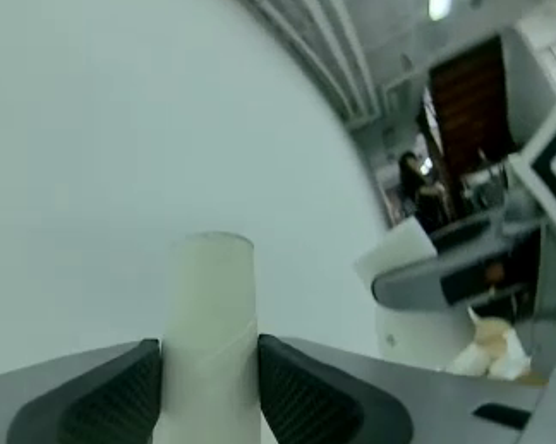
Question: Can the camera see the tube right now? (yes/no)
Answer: Yes.

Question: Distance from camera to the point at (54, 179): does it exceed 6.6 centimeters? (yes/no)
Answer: Yes.

